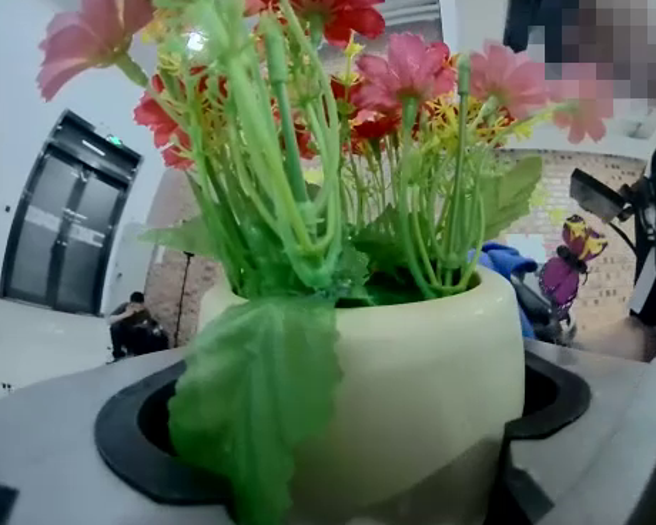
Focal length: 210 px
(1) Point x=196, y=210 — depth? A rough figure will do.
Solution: about 302 centimetres
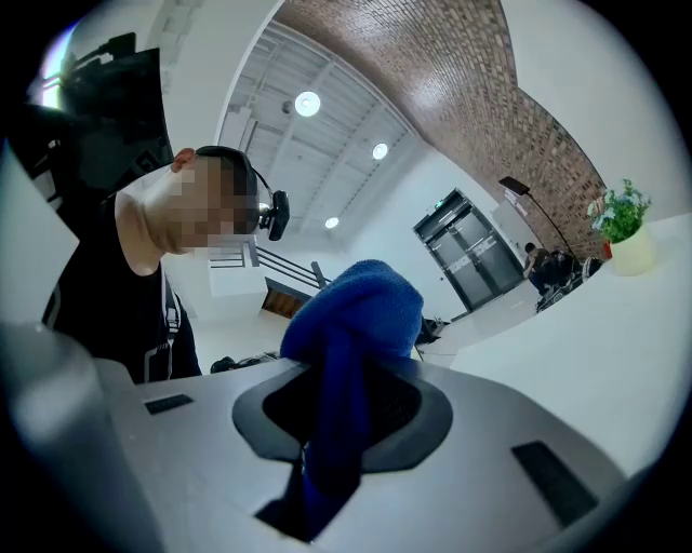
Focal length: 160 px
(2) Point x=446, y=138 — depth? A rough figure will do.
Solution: about 289 centimetres
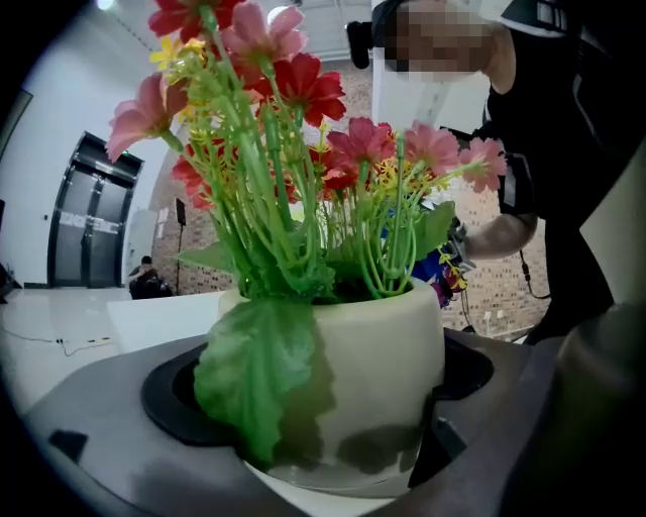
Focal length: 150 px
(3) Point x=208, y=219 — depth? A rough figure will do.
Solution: about 201 centimetres
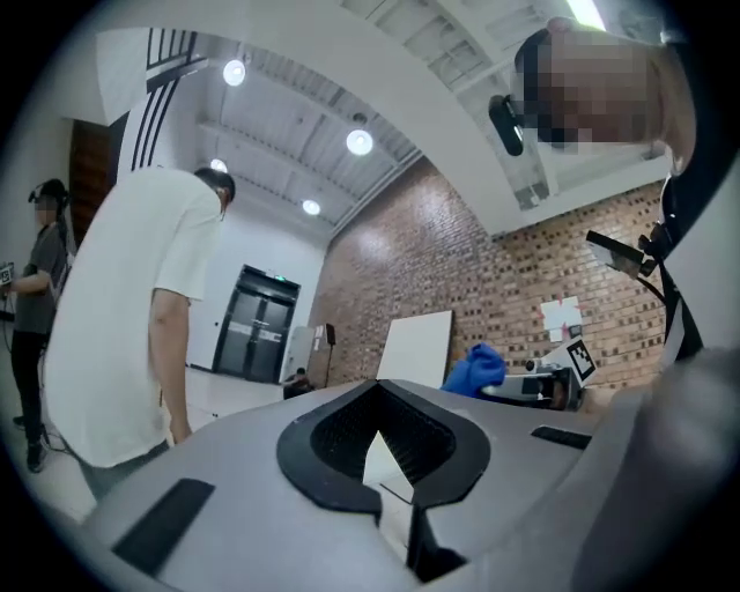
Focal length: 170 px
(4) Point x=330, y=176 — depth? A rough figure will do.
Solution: about 490 centimetres
